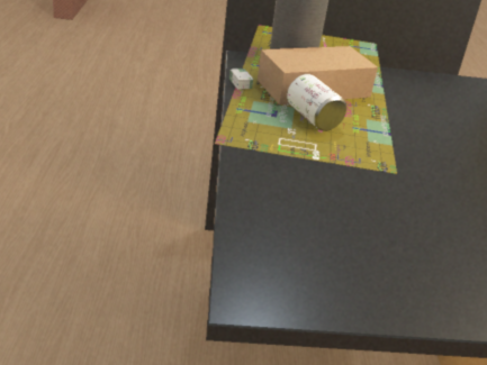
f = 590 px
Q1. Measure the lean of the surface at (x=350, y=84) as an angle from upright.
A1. approx. 0 degrees

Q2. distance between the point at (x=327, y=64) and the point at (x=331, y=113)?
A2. approx. 166 millimeters

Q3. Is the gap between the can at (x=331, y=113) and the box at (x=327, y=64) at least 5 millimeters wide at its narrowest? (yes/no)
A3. yes

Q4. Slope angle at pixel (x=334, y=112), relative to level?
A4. approx. 90 degrees

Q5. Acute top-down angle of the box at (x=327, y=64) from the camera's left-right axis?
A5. approx. 22 degrees

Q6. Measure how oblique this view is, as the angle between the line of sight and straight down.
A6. approx. 56 degrees

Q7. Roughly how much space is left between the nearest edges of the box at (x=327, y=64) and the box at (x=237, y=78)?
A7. approx. 27 millimeters

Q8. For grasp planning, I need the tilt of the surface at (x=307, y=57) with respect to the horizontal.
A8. approx. 0 degrees

